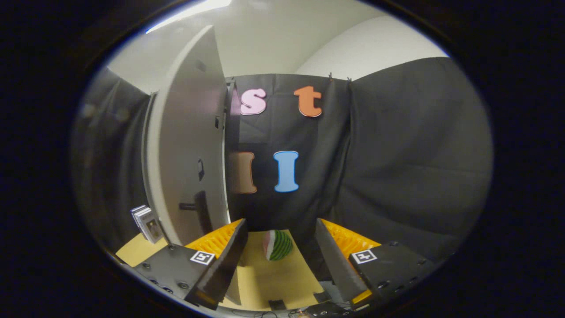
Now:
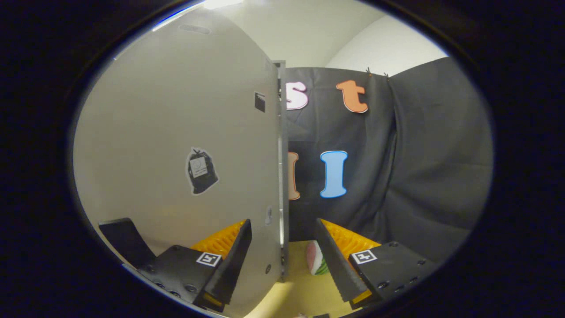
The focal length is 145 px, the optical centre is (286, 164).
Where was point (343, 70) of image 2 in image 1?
[305, 76]
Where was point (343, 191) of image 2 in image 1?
[295, 186]
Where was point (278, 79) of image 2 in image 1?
[226, 97]
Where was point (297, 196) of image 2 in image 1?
[254, 190]
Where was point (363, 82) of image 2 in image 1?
[323, 87]
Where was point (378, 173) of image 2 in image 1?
[329, 171]
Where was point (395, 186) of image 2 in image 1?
[346, 183]
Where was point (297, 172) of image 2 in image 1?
[254, 169]
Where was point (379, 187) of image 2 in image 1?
[331, 184]
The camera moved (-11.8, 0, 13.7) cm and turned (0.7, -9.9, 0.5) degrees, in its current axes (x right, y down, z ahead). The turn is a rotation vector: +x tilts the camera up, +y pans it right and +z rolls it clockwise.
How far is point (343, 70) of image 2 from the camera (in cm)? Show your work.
Match in image 1: (305, 76)
Lens distortion: too large to triangulate
Estimated depth ≈ 78.1 cm
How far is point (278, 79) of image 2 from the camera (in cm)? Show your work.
Match in image 1: (226, 97)
Lens distortion: too large to triangulate
Estimated depth ≈ 35.3 cm
